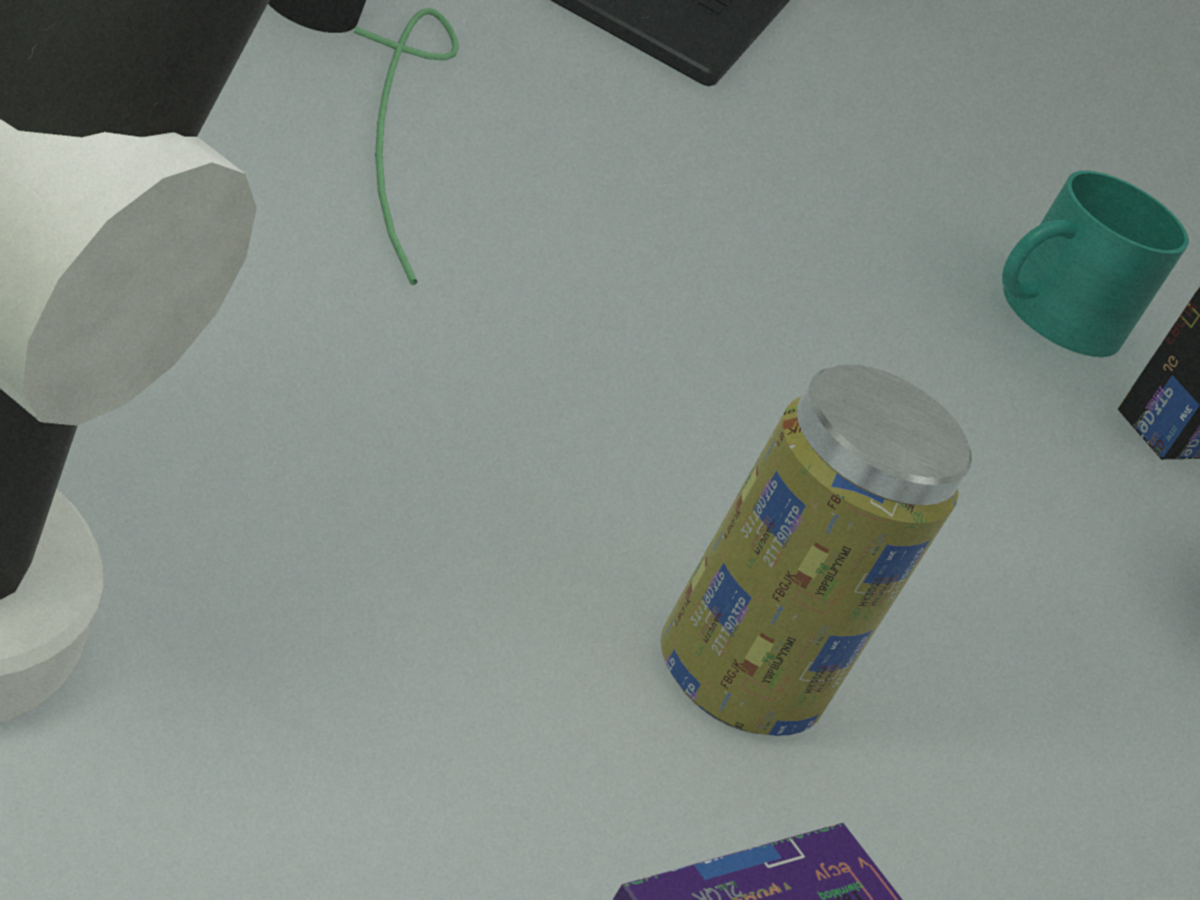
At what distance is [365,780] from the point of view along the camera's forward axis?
34.26 inches

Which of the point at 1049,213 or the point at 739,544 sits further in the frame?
the point at 1049,213

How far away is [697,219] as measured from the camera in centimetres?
132.3

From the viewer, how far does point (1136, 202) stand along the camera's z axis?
140.6 centimetres

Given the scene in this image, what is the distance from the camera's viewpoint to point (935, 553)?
1.149 m

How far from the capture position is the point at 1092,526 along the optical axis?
123.1cm

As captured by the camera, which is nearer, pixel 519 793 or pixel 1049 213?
pixel 519 793

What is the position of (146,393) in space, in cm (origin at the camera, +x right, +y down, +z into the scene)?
(-20.1, -2.5, 99.9)

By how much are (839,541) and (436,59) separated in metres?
0.547

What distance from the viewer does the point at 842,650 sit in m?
0.952

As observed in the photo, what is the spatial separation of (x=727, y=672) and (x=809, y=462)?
10.8 centimetres

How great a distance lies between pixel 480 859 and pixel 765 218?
595mm

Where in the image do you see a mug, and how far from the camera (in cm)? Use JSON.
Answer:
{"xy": [1093, 264], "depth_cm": 134.9}

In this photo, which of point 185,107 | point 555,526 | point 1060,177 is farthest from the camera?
point 1060,177

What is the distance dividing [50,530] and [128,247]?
0.632 feet

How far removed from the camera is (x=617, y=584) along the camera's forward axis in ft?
3.367

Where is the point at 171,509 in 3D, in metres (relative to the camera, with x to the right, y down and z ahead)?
(-0.180, 0.025, 0.946)

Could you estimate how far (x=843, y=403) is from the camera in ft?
3.014
